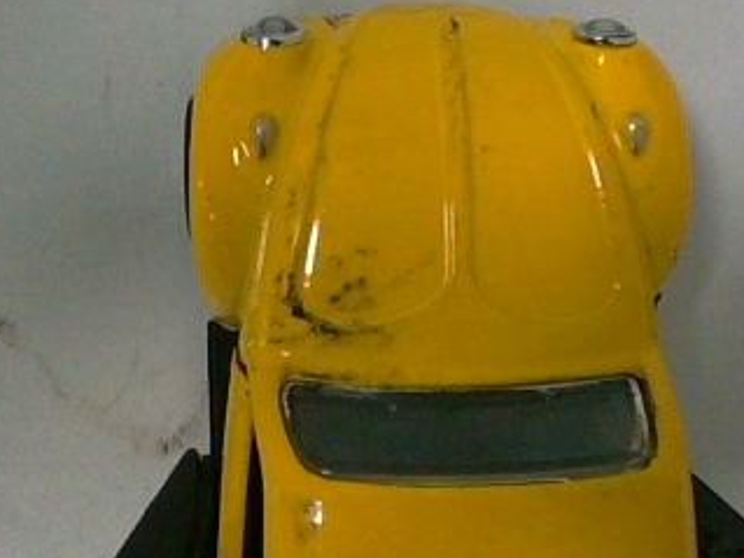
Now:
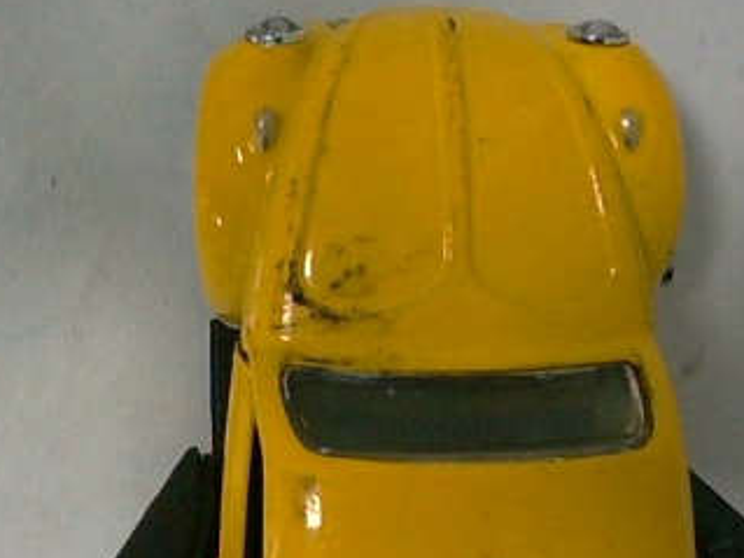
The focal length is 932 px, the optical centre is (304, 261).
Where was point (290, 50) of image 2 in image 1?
moved
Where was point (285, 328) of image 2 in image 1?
moved
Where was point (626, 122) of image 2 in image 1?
moved
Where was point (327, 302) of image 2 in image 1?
moved
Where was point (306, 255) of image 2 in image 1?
moved
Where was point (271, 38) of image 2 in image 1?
moved
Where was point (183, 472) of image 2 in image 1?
on the gripper
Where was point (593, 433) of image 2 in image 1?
on the gripper
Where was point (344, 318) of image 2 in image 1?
moved
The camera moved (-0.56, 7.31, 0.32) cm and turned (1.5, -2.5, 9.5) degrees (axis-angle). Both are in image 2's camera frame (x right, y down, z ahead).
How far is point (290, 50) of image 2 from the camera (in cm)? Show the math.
Match in image 1: it moved, so can't triangulate
Depth ≈ 8.6 cm
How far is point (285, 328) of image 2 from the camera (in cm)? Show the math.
Match in image 1: it moved, so can't triangulate
Depth ≈ 7.8 cm
